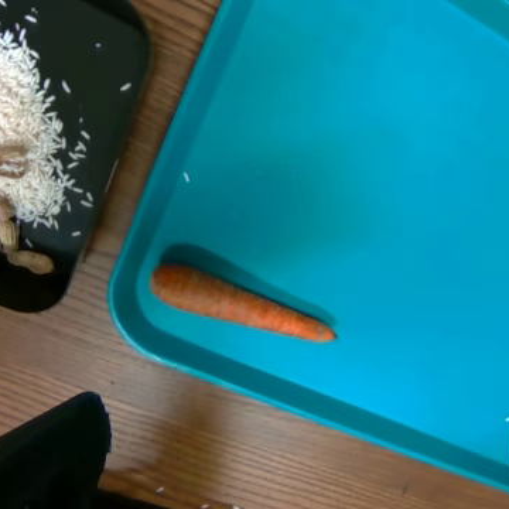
(1) Do we move right or left to line up with the black tray at (81,23)?
Options: right | left
Solution: left
(2) Tell me the along-axis distance from the gripper's tips to the black tray at (81,23).
Options: 14.9 centimetres | 21.9 centimetres
Solution: 21.9 centimetres
